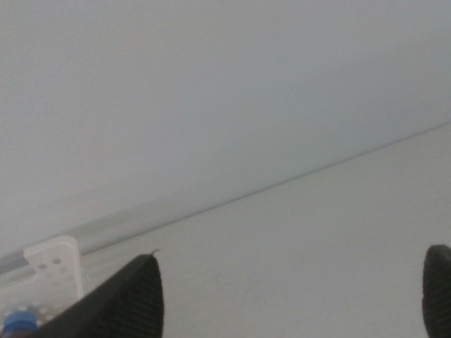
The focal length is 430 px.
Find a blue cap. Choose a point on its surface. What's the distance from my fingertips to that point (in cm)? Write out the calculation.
Where the fingertips would meet: at (295, 282), depth ≈ 11.9 cm
Blue cap: at (20, 321), depth ≈ 47.3 cm
Ahead = object depth − fingertip depth = 47.3 − 11.9 = 35.4 cm
Right of the fingertips ≈ -29.0 cm
Down from the fingertips ≈ 13.5 cm
Total distance = √(ahead² + right² + down²) = √(35.4² + (-29.0)² + 13.5²) = 47.7 cm
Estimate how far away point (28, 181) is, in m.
0.518
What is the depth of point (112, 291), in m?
0.094
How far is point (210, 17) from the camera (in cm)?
46.9
